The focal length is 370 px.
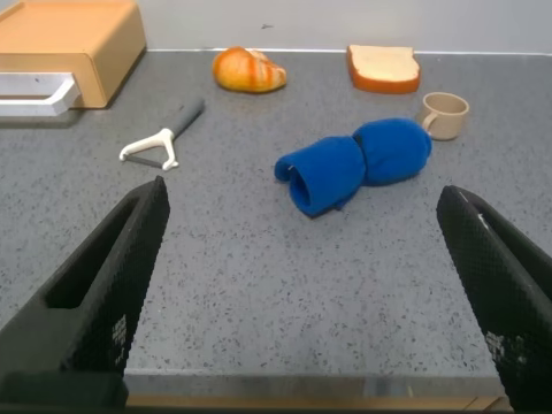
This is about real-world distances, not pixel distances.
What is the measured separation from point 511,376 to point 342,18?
63.6cm

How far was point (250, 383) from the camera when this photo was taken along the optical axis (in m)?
0.253

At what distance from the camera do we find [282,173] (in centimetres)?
37.6

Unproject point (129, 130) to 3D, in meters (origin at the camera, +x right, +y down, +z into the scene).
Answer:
(-0.183, -0.095, 0.465)

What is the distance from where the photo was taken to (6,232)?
0.342 m

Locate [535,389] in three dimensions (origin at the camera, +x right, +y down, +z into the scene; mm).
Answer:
(54, 38, 77)

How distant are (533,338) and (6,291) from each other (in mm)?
352

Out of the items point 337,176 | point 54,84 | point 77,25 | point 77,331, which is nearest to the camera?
point 77,331

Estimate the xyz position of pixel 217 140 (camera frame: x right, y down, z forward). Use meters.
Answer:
(-0.070, -0.079, 0.450)

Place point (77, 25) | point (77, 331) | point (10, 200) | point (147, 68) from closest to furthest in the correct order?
point (77, 331) → point (10, 200) → point (77, 25) → point (147, 68)

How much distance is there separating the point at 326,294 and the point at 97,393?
245 mm

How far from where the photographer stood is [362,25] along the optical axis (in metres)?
0.621

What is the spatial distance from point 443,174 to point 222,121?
0.895 feet

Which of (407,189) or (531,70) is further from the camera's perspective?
(531,70)

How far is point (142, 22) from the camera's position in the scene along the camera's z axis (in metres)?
0.618

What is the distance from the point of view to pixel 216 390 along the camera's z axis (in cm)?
25.6

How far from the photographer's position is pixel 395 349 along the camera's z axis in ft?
0.869

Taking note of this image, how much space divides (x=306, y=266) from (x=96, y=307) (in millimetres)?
251

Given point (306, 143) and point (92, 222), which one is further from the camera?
point (306, 143)

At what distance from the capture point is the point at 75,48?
0.469 metres

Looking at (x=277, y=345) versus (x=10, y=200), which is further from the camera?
(x=10, y=200)

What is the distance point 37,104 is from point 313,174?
0.342 meters

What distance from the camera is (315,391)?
25.6cm
